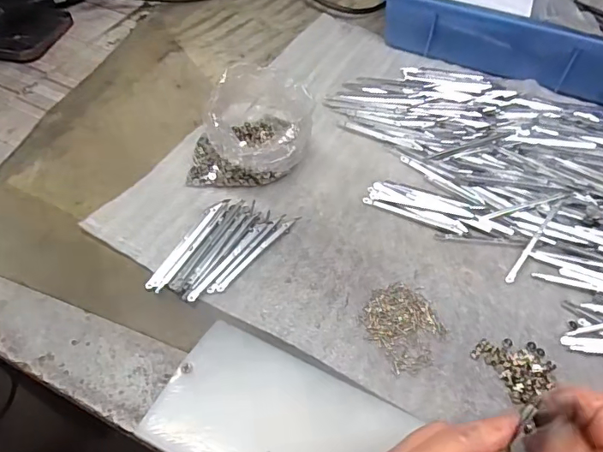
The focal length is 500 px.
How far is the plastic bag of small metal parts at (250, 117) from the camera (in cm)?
45.5
